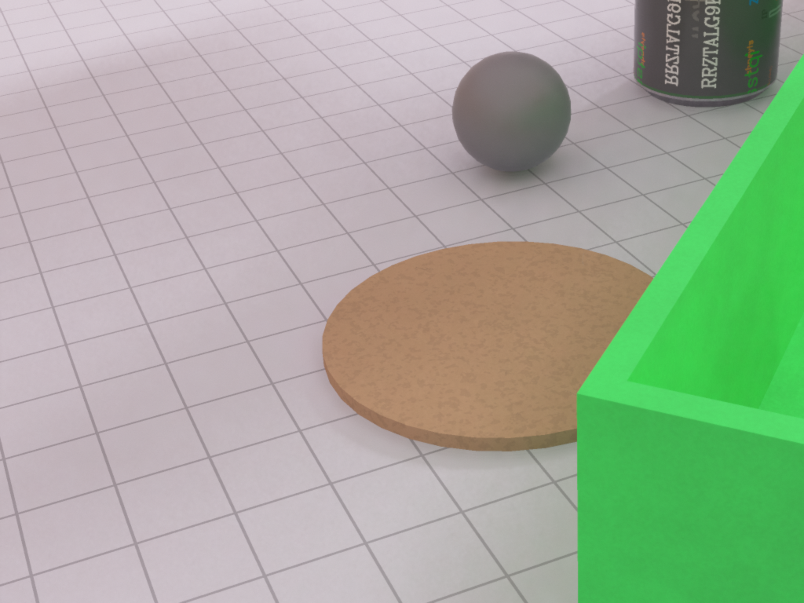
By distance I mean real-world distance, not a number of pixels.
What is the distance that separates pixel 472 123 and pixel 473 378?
12.0cm

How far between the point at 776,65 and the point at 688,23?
4.3cm

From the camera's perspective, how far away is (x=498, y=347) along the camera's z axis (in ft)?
1.14

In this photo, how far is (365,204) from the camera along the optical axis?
0.43 meters

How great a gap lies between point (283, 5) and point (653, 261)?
29.4 centimetres

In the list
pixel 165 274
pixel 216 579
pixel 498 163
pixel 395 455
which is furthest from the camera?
pixel 498 163

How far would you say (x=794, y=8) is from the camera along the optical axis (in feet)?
1.86

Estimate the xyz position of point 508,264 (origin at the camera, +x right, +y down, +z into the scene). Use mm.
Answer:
(31, -11, 385)

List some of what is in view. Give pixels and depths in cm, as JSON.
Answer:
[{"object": "coaster", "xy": [479, 342], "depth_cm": 35.1}]

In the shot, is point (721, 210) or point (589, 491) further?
point (721, 210)

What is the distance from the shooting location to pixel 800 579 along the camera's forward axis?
20.3 cm

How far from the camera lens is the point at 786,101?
11.66 inches

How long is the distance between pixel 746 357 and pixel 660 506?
93 millimetres

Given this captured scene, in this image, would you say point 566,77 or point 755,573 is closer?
point 755,573

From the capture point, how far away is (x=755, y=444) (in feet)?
0.64

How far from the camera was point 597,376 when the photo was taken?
209 millimetres

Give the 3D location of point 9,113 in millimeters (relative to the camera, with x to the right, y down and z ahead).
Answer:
(-157, -75, 528)

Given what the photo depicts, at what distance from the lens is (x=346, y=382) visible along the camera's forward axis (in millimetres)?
339
